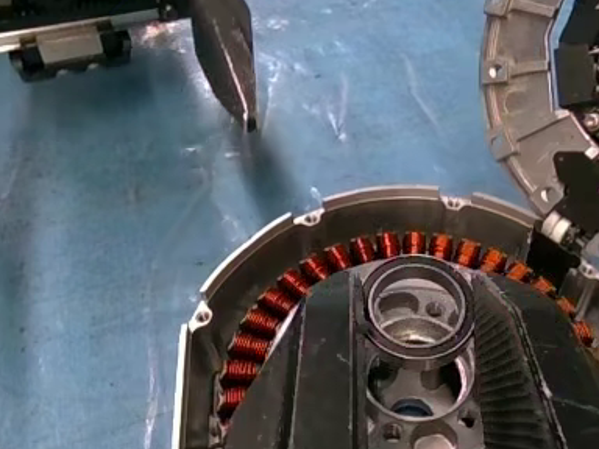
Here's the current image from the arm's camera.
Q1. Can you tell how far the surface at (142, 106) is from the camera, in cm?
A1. The camera is 23.8 cm from the surface at (142, 106).

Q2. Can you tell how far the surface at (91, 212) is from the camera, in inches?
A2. I'd say 7.9 in.

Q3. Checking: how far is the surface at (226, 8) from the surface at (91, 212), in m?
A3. Best guess: 0.078 m.

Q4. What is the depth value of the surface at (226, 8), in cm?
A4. 17.5 cm, roughly.

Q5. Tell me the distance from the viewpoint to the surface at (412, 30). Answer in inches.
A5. Maybe 10.3 in.

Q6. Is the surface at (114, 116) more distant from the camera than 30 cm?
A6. No.

